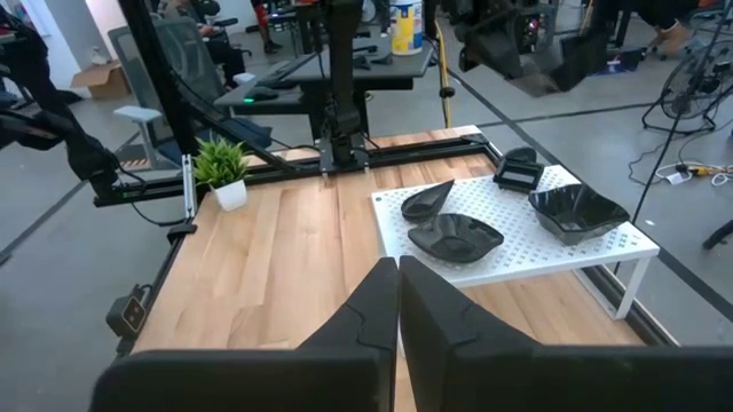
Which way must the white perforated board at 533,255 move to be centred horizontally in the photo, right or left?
left
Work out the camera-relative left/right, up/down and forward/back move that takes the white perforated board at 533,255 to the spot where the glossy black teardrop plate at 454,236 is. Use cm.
9.5 centimeters to the left / 2.3 centimeters up / 0.1 centimeters forward
